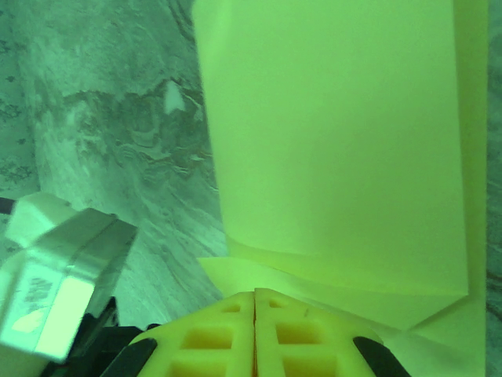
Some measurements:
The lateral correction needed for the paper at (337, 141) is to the right.
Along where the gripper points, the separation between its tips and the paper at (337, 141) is 2.5 centimeters.
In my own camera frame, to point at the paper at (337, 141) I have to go up.
